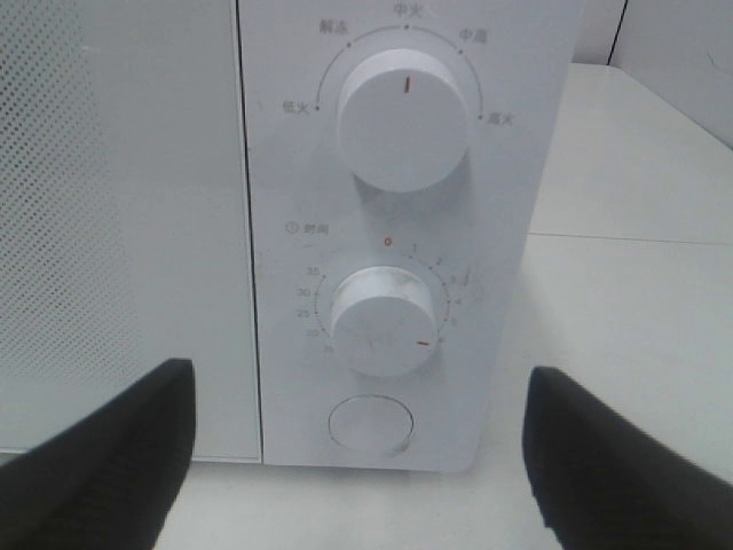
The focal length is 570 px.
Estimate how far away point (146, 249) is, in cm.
19.6
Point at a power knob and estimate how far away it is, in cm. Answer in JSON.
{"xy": [403, 120], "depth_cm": 15.6}
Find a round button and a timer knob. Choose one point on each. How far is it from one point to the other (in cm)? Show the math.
Round button: pixel (370, 425), depth: about 24.1 cm
Timer knob: pixel (384, 321), depth: about 19.1 cm
Difference across the image: about 5.0 cm
Depth difference = 24.1 - 19.1 = 5.0 cm
Total distance = sqrt(difference across the image^2 + depth difference^2) = sqrt(5.0^2 + 5.0^2) = 7.1 cm
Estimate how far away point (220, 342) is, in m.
0.218
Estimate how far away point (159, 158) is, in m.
0.178
